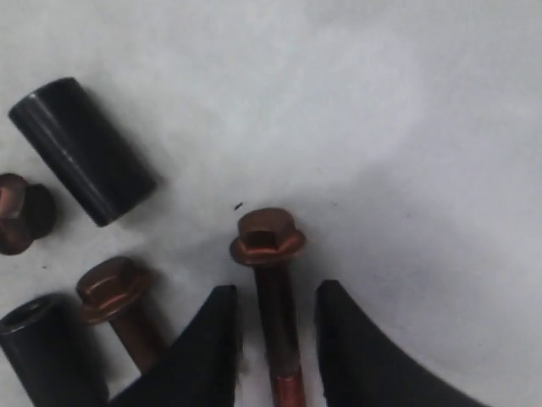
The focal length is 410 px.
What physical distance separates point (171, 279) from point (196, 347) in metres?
0.043

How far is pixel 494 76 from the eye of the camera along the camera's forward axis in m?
0.117

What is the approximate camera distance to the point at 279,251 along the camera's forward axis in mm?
108

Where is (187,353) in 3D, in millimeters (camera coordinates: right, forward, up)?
(-17, 82, -33)

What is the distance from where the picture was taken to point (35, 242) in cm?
12.0

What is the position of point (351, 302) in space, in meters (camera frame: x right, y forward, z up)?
(0.019, 0.100, -0.028)

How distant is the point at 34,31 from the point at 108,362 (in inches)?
3.81

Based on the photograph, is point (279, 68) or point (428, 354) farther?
point (428, 354)

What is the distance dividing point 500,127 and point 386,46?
4.1 centimetres

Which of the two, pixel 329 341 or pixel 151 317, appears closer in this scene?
pixel 329 341

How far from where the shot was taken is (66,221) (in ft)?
0.388

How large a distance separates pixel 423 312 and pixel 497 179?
4.6cm

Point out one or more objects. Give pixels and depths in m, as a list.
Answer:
- sleeve [85,153]: 0.100 m

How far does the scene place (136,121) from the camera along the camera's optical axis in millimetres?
114

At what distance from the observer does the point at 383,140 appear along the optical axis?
0.119 m

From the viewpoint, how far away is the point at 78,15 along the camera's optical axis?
0.107 metres

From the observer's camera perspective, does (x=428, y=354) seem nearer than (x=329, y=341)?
No

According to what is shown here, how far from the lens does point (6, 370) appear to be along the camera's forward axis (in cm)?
12.9
